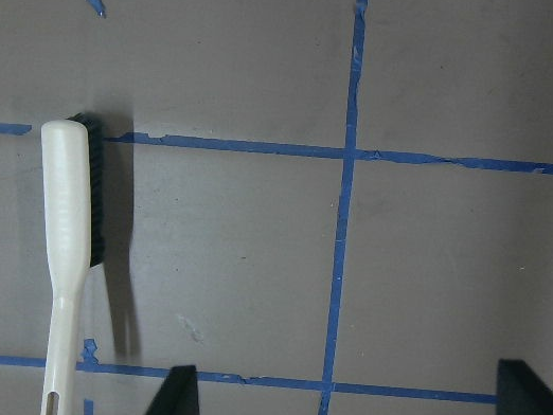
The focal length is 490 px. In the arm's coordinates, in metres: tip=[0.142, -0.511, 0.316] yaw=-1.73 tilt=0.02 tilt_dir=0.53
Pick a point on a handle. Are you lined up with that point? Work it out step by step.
Handle: at (64, 334)
Spot straight below the gripper: (324, 224)
Error right in the picture ≈ -0.229 m
Error up in the picture ≈ -0.082 m
Picture right, in the arm's axes = (cos(yaw), sin(yaw)) = (cos(-1.73), sin(-1.73)) = (-0.159, -0.987)
Picture up, in the arm's axes = (-sin(yaw), cos(yaw)) = (0.987, -0.159)
Move = error right · picture right + error up · picture up = -0.229 · (-0.159, -0.987) + (-0.082) · (0.987, -0.159) = (-0.045, 0.239) m
Target = tip + move = (0.142, -0.511) + (-0.045, 0.239) = (0.097, -0.272) m
Distance to move = √((-0.045)² + 0.239²) = 0.243 m
Lined up (within 0.02 m)? 0.243 ≥ 0.02, so no
